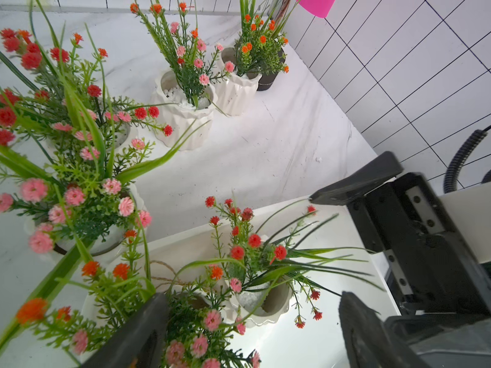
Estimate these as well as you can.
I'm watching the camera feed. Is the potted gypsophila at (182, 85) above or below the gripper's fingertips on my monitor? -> above
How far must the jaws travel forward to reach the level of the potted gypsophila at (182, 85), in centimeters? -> 23 centimeters
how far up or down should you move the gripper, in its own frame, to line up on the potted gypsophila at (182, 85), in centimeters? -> up: 8 centimeters
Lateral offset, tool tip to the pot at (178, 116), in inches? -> left: 4 inches
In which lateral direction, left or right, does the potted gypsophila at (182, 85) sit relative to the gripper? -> left
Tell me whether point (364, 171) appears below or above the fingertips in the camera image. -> above
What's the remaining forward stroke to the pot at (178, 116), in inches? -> 9 inches
